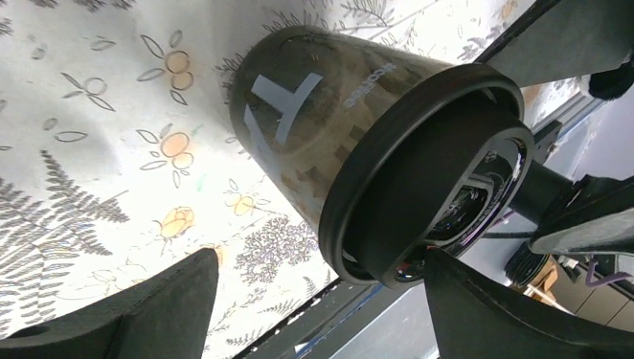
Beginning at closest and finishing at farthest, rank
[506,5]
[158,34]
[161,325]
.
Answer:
[161,325] < [158,34] < [506,5]

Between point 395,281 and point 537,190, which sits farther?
point 537,190

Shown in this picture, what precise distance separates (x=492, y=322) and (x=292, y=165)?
0.268 ft

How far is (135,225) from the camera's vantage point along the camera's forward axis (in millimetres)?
193

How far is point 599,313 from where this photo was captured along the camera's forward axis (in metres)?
3.458

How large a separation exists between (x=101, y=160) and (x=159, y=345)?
9.8 centimetres

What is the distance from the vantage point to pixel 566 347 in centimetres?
5.9

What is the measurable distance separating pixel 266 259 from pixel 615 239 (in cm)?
19.7

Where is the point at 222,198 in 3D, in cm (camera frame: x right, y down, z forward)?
(-5.0, 1.0, 22.0)

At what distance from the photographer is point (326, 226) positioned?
12.4 cm

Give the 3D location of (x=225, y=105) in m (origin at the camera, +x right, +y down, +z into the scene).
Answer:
(-0.042, -0.033, 0.191)

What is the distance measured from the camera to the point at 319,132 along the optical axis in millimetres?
135

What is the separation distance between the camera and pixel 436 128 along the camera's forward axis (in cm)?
11.8

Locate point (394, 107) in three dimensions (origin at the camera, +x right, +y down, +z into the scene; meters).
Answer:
(0.022, -0.020, 0.118)

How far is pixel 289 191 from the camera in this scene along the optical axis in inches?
5.83

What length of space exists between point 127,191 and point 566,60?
19.9cm

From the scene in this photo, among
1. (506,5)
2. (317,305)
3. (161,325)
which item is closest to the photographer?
(161,325)

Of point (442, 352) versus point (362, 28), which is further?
point (362, 28)

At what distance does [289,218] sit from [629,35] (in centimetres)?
19.7

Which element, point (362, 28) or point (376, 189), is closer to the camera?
point (376, 189)

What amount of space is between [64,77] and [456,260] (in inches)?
5.63

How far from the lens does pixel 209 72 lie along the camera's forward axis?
177 mm

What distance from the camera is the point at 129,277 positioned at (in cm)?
20.6
